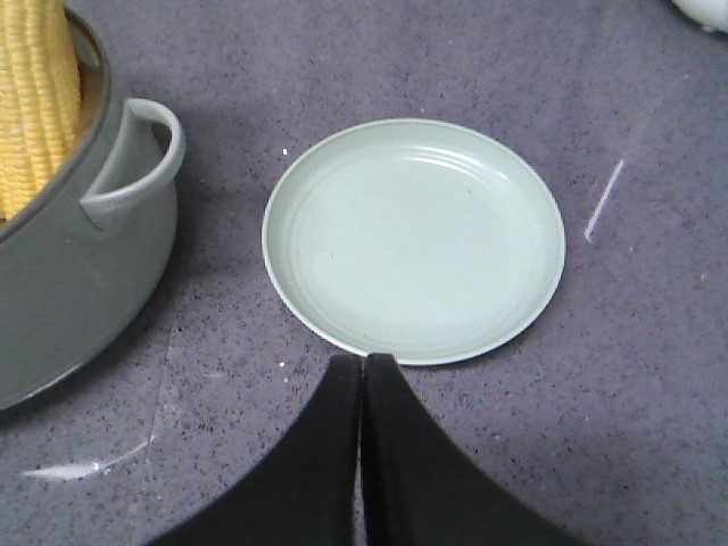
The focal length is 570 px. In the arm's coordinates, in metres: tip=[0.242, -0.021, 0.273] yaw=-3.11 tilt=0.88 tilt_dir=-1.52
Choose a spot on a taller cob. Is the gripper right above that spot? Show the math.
Taller cob: pixel (39, 68)
Where the gripper would land: (363, 508)
Offset right in the image ≈ -0.164 m
Offset up in the image ≈ 0.187 m
Image right, in the arm's axes = (cos(yaw), sin(yaw)) = (cos(-3.11), sin(-3.11)) = (-1.000, -0.032)
Image up, in the arm's axes = (-sin(yaw), cos(yaw)) = (0.032, -1.000)
Move = offset right * image right + offset up * image up = -0.164 * (-1.000, -0.032) + 0.187 * (0.032, -1.000) = (0.170, -0.182) m
New position = tip + move = (0.242, -0.021) + (0.170, -0.182) = (0.412, -0.203) m
Length of the move = sqrt(0.170^2 + (-0.182)^2) = 0.249 m
Lined up (within 0.02 m)? 0.249 >= 0.02, so no
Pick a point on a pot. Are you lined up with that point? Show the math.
Pot: pixel (84, 253)
Where the gripper would land: (363, 508)
Offset right in the image ≈ -0.140 m
Offset up in the image ≈ 0.105 m
Image right, in the arm's axes = (cos(yaw), sin(yaw)) = (cos(-3.11), sin(-3.11)) = (-1.000, -0.032)
Image up, in the arm's axes = (-sin(yaw), cos(yaw)) = (0.032, -1.000)
Move = offset right * image right + offset up * image up = -0.140 * (-1.000, -0.032) + 0.105 * (0.032, -1.000) = (0.143, -0.101) m
New position = tip + move = (0.242, -0.021) + (0.143, -0.101) = (0.385, -0.122) m
Length of the move = sqrt(0.143^2 + (-0.101)^2) = 0.175 m
Lined up (within 0.02 m)? 0.175 >= 0.02, so no
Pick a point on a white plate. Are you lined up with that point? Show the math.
White plate: pixel (415, 243)
Where the gripper would land: (363, 508)
Offset right in the image ≈ 0.033 m
Offset up in the image ≈ 0.166 m
Image right, in the arm's axes = (cos(yaw), sin(yaw)) = (cos(-3.11), sin(-3.11)) = (-1.000, -0.032)
Image up, in the arm's axes = (-sin(yaw), cos(yaw)) = (0.032, -1.000)
Move = offset right * image right + offset up * image up = 0.033 * (-1.000, -0.032) + 0.166 * (0.032, -1.000) = (-0.028, -0.167) m
New position = tip + move = (0.242, -0.021) + (-0.028, -0.167) = (0.214, -0.188) m
Length of the move = sqrt((-0.028)^2 + (-0.167)^2) = 0.169 m
Lined up (within 0.02 m)? 0.169 >= 0.02, so no
